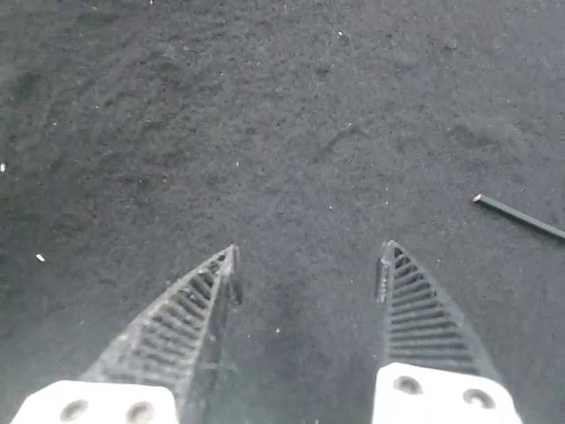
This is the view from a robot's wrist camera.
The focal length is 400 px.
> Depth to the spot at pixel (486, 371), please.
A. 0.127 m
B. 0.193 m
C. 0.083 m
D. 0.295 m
C
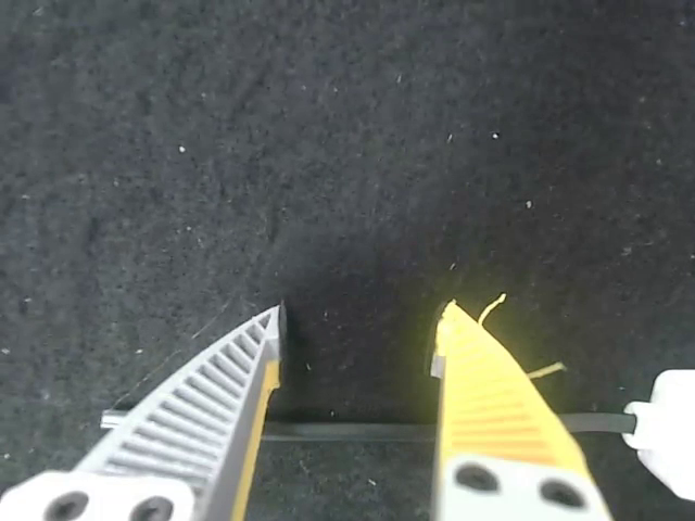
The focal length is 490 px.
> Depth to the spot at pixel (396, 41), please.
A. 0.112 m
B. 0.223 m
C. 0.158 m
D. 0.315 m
A
